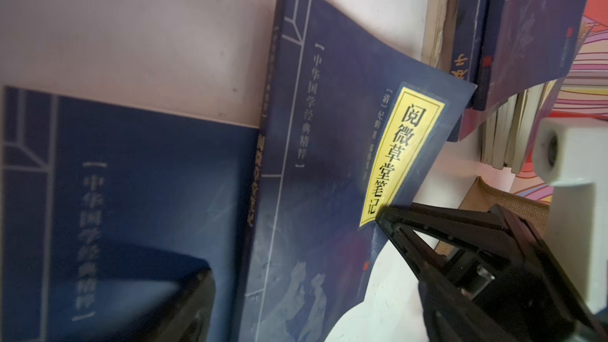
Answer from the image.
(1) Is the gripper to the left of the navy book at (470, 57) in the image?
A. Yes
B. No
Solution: A. Yes
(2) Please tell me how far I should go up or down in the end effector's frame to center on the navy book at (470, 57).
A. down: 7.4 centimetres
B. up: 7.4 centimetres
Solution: B. up: 7.4 centimetres
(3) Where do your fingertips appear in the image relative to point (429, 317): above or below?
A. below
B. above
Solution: B. above
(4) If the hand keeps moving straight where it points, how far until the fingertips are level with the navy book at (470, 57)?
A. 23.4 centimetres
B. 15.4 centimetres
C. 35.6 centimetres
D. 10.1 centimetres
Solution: D. 10.1 centimetres
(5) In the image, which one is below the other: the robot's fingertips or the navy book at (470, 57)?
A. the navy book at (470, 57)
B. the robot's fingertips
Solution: B. the robot's fingertips
